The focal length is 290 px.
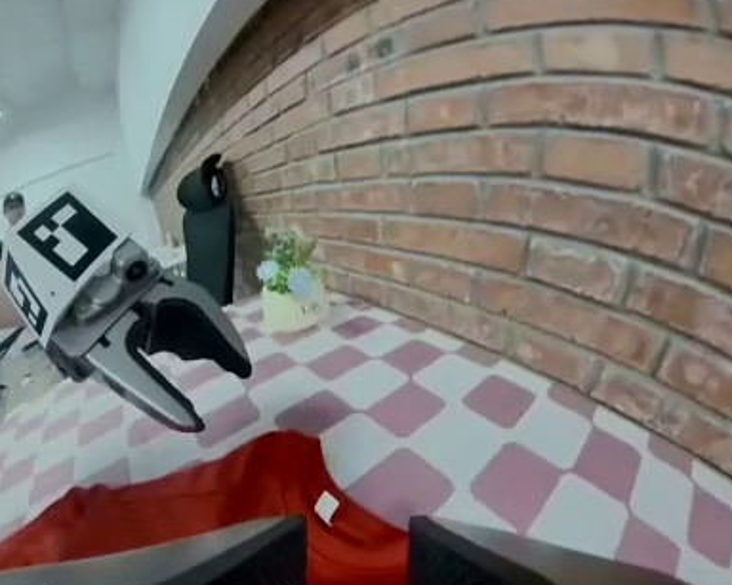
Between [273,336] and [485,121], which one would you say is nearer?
[485,121]

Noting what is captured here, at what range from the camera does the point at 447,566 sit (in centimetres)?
5.4

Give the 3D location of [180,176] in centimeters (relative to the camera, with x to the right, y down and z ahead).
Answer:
(-111.0, -77.2, 162.3)

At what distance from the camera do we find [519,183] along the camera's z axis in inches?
12.71

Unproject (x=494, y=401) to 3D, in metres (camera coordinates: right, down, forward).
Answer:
(0.155, 0.122, 0.308)

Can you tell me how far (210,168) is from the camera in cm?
88.1

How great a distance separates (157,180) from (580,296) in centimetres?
327.8

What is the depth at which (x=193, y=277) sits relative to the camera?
1113 mm

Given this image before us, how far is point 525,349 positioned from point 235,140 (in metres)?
0.98

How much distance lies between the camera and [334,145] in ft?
1.79

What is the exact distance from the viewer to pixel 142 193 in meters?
3.17

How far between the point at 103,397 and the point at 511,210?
2.192ft

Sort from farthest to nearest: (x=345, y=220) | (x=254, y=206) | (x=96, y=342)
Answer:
(x=254, y=206) → (x=345, y=220) → (x=96, y=342)

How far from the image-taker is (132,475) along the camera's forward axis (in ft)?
0.73

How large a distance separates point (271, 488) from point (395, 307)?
1.286 feet

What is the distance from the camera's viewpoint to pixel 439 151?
391mm

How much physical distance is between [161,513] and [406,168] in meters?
0.52

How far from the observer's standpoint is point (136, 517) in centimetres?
16.4

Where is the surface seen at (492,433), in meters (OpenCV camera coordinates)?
(0.136, 0.141, 0.262)

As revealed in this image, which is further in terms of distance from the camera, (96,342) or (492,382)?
(492,382)

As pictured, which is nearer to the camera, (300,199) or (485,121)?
(485,121)

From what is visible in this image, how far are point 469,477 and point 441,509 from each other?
1.73 inches

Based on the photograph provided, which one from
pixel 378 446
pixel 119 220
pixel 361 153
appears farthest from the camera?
pixel 119 220
